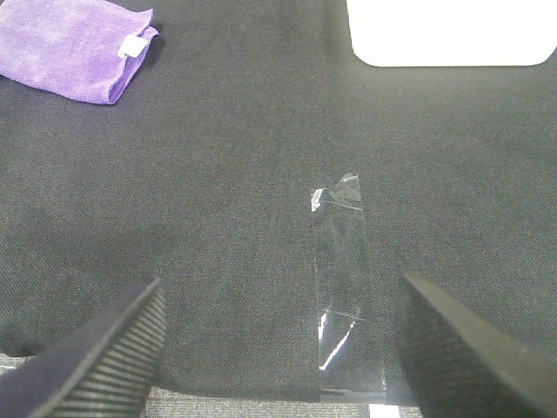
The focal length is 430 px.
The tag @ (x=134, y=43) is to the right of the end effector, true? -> No.
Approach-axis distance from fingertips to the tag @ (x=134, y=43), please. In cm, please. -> 40.3
